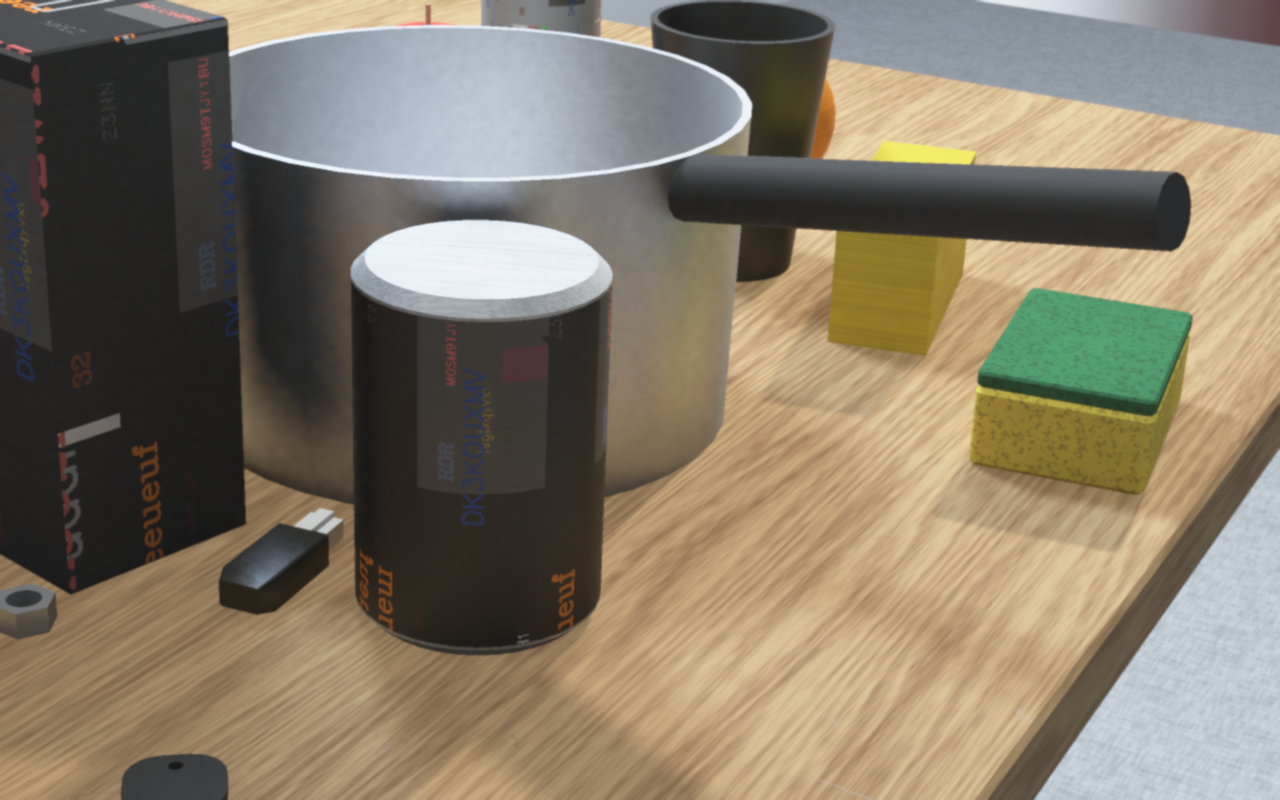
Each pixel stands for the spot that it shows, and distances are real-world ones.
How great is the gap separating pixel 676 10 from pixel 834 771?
0.441 metres

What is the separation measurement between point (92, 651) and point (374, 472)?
9.7 cm

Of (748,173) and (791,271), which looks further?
(791,271)

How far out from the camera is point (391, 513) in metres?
0.603

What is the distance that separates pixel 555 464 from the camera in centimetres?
59.7

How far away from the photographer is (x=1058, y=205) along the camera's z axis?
0.597 m

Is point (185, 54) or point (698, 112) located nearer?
point (185, 54)

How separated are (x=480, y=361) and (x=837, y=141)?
0.575m

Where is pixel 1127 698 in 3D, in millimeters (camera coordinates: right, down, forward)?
(517, 316, 2263)

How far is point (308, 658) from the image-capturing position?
611 mm

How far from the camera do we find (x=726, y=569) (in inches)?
26.45

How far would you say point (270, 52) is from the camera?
797 mm

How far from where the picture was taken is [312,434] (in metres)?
0.699

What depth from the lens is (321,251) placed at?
669 mm

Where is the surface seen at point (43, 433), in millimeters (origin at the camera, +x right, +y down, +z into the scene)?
(-174, 10, 623)

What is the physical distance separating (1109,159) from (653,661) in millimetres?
581

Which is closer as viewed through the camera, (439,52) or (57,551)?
(57,551)

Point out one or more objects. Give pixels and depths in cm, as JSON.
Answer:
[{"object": "pot", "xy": [622, 214], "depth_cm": 67.4}, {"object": "nut", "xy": [27, 611], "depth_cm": 61.3}]
